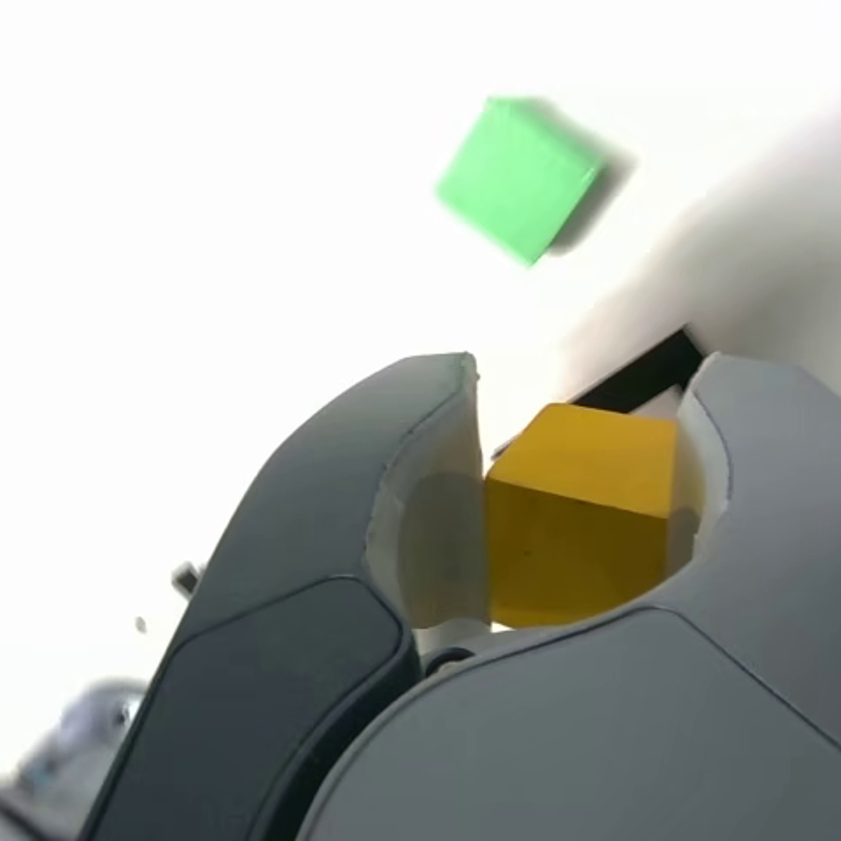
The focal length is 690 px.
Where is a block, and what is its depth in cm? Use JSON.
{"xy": [519, 176], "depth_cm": 22.8}
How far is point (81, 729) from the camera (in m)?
0.400
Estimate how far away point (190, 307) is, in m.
0.296
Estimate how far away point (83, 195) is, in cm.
28.5
